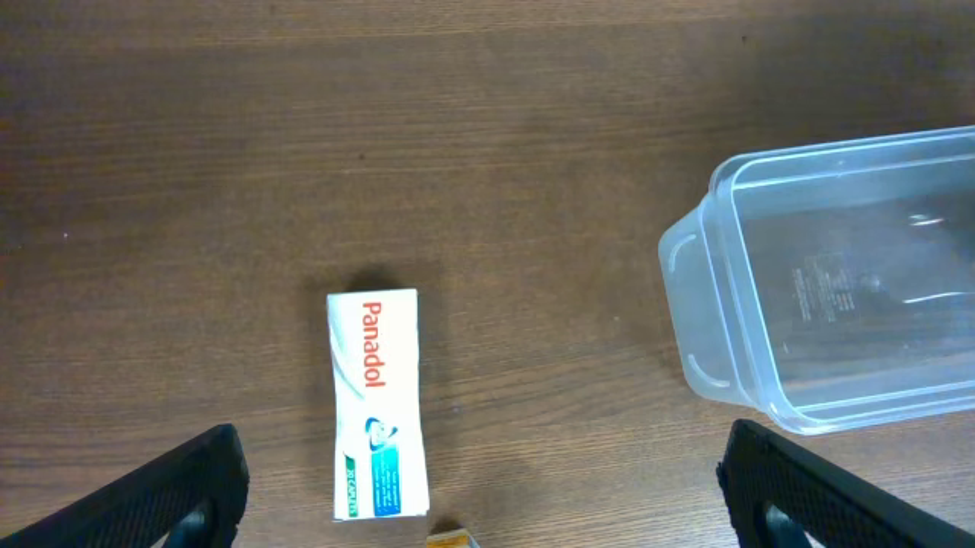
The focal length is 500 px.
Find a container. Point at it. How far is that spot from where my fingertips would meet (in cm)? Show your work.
Where the fingertips would meet: at (483, 450), depth ~ 9.5 cm
Container: at (817, 258), depth ~ 33.7 cm
Ahead = object depth - fingertip depth = 33.7 - 9.5 = 24.2 cm
Right of the fingertips ~ 22.7 cm
Down from the fingertips ~ -4.6 cm
Distance = sqrt(ahead**2 + right**2 + down**2) = sqrt(24.2**2 + 22.7**2 + (-4.6)**2) = 33.5 cm
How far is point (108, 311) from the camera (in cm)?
29.6
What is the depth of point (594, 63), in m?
0.36
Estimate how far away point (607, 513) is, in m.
0.29
